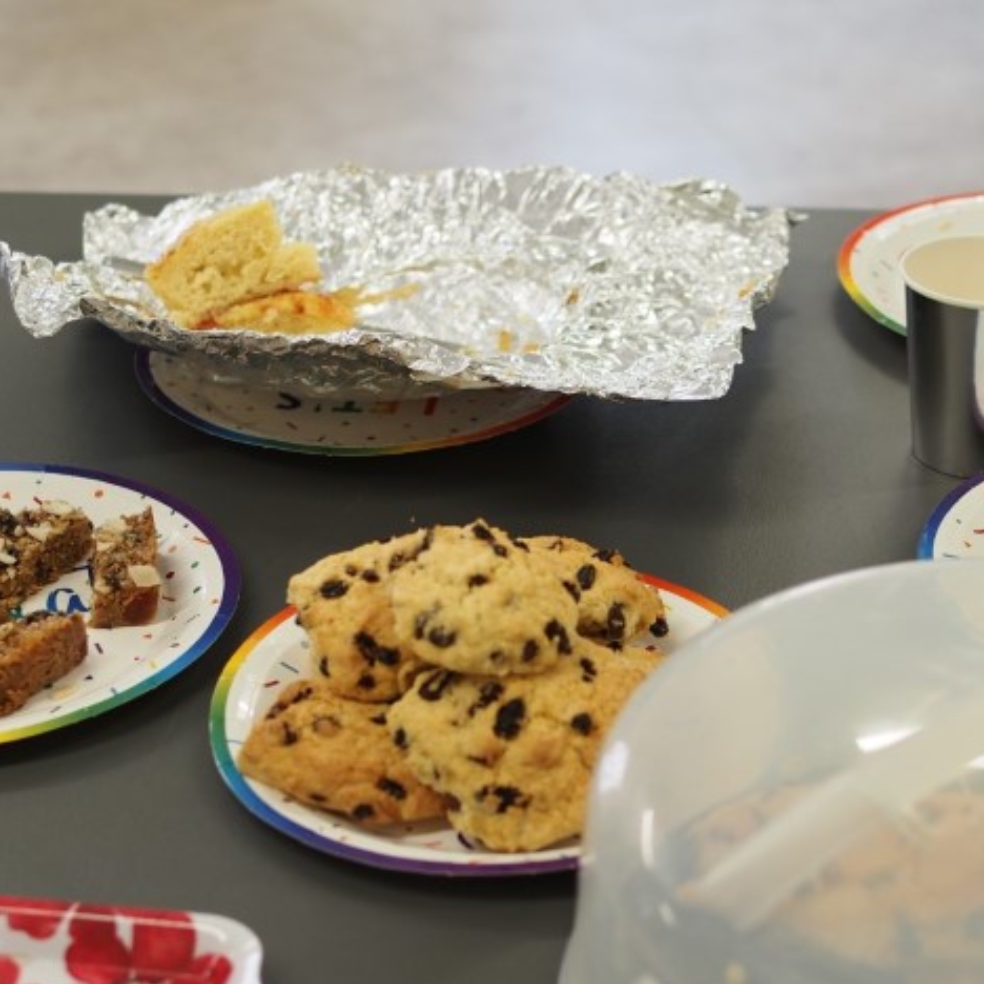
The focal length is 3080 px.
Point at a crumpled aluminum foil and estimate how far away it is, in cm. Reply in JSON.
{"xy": [459, 280], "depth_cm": 146.0}
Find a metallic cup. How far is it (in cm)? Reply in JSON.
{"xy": [978, 345], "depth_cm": 127.4}
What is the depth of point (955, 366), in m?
1.284
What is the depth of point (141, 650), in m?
1.195
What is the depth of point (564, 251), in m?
1.478
